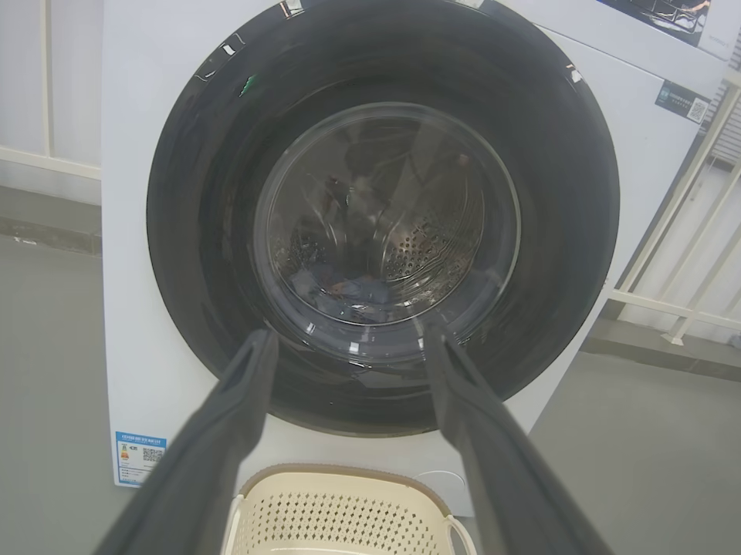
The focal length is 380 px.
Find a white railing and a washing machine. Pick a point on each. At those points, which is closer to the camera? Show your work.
White railing: pixel (685, 309), depth ≈ 143.1 cm
Washing machine: pixel (393, 160), depth ≈ 40.5 cm
Compare the depths: 40.5 < 143.1
Closer: washing machine
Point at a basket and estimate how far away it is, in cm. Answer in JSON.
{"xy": [314, 509], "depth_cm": 56.9}
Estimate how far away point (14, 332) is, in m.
0.756
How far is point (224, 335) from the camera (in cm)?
43.2
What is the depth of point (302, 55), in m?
0.317
